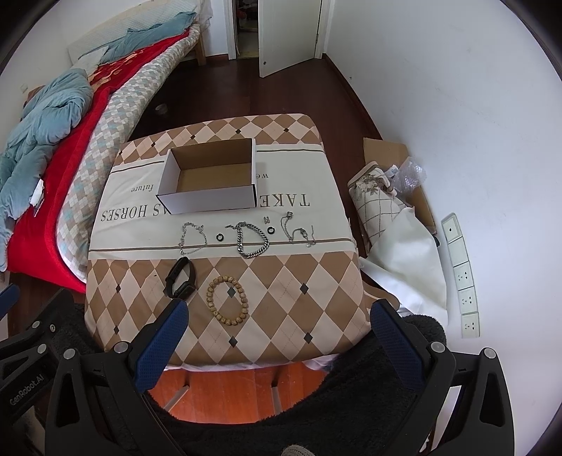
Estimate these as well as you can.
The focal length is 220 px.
Is pixel [176, 303] set back farther from the camera than pixel [204, 161]? Write 1 for yes and 0 for no.
0
How far is pixel [446, 117] from pixel [220, 349]?
~97.0 centimetres.
In this picture, how far from the camera is pixel [446, 117]?
~52.2 centimetres.
At what distance from the camera does pixel [302, 145] appear?
~47.7 centimetres.
Depth comparison between pixel [293, 156] and pixel [220, 349]: which is farther?
Pixel [293, 156].
Check whether the distance from the camera to pixel [450, 270] exceeds 100 centimetres. Write 1 for yes and 0 for no.
0
Distance between pixel [204, 161] and pixel [293, 156] please
~19.6 centimetres.
need distance pixel [176, 303] to pixel [450, 270]
~85.8 centimetres.
